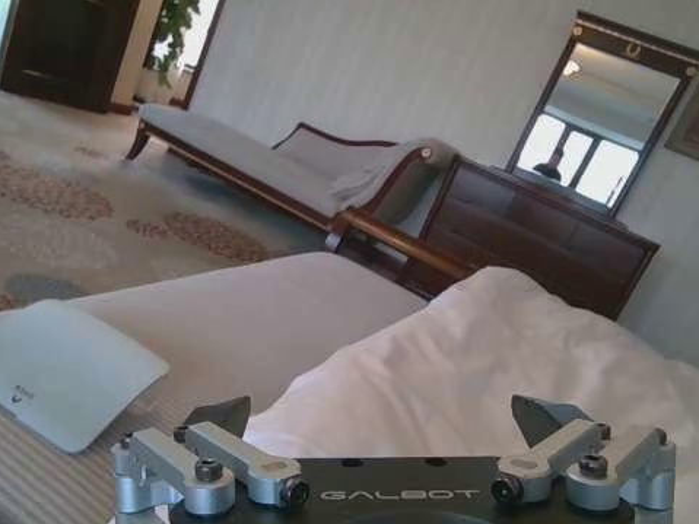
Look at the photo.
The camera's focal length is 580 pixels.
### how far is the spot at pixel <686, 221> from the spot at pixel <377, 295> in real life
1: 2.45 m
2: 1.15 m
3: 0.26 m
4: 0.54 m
1

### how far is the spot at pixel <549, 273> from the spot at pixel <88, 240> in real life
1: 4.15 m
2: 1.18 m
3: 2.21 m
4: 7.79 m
3

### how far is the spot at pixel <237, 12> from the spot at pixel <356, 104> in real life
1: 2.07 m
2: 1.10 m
2

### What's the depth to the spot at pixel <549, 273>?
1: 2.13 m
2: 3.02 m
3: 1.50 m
2

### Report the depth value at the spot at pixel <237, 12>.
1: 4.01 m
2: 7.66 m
1

